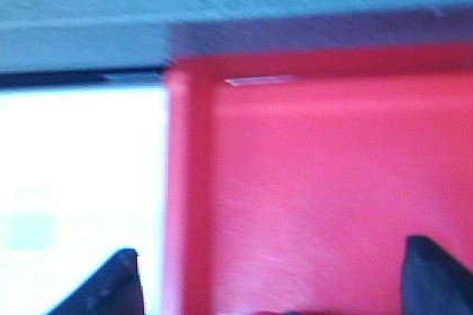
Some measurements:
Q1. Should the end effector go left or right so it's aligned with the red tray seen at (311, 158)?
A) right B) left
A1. A

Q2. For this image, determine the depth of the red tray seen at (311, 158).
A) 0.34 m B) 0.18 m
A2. A

